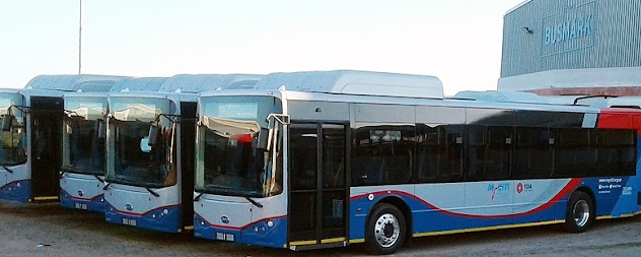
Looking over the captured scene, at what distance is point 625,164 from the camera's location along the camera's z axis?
60.6 feet

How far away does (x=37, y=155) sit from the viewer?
17.2 metres

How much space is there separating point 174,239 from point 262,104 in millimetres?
3991

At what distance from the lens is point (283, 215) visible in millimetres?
12285

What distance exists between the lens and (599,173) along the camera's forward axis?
1795 centimetres

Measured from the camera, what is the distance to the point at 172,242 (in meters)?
14.8

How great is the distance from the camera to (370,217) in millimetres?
13532

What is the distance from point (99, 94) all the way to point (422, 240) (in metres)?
6.58

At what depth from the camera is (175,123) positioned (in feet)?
45.9

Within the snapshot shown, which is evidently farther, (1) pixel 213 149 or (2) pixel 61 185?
(2) pixel 61 185

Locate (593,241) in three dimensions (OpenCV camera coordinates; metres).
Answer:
(5.13, 2.11, 16.41)

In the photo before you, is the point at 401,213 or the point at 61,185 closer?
the point at 401,213

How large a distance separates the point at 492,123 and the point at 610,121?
3.92 meters

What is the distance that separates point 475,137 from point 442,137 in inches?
35.0

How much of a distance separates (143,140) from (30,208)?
654 cm

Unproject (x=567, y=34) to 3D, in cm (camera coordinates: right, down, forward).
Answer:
(1310, -500, 4640)

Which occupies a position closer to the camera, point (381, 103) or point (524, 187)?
point (381, 103)

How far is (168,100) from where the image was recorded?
46.0 ft

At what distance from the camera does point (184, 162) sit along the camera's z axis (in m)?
14.0

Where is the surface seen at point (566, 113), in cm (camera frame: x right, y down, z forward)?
(480, -30, 1708)

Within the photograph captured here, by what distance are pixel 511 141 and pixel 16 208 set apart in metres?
11.0
